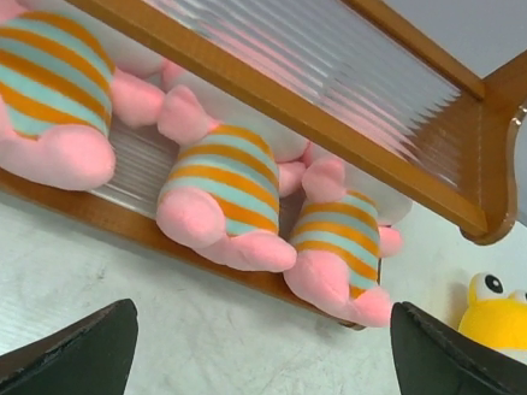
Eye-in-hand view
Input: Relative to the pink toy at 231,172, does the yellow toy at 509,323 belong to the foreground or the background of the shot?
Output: the background
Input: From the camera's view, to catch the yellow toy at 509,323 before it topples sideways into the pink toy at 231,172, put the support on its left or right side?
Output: left
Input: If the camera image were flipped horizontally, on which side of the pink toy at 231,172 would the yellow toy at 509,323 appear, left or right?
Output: left
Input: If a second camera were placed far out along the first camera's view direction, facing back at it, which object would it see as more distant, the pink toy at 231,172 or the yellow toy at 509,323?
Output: the pink toy
